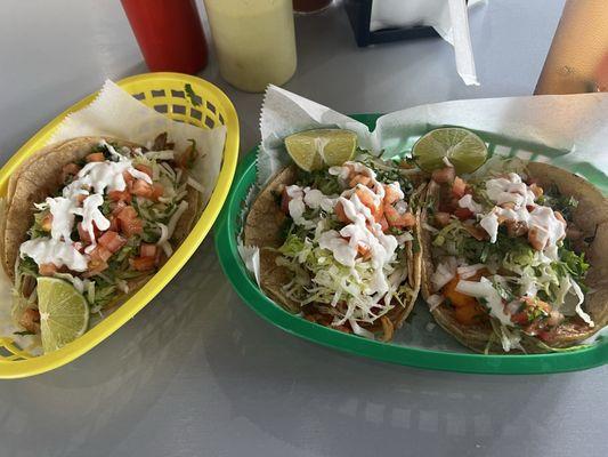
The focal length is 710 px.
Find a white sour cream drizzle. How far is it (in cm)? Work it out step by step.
Pixel: (87, 210)
Edge pixels: (40, 264), (123, 155)
Span in pixels = √((123 − 40)² + (264 − 155)²) = 137 px
True span ≈ 8.9 cm
Distance from the camera = focal length × true span / span in pixels = 710 × 8.9 / 137 = 46.1 cm
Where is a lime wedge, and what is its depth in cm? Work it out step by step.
Pixel: (61, 313)
Edge pixels: (56, 278), (64, 345)
Span in pixels = √((64 − 56)² + (345 − 278)²) = 67 px
True span ≈ 4.3 cm
Distance from the camera = focal length × true span / span in pixels = 710 × 4.3 / 67 = 45.6 cm
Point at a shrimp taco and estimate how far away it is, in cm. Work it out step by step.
Pixel: (341, 245)
Edge pixels: (280, 174), (403, 320)
Span in pixels = √((403 − 280)² + (320 − 174)²) = 191 px
True span ≈ 12.2 cm
Distance from the camera = focal length × true span / span in pixels = 710 × 12.2 / 191 = 45.4 cm
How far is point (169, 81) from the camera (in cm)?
52.3
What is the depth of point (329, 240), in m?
0.444
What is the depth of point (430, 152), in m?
0.479
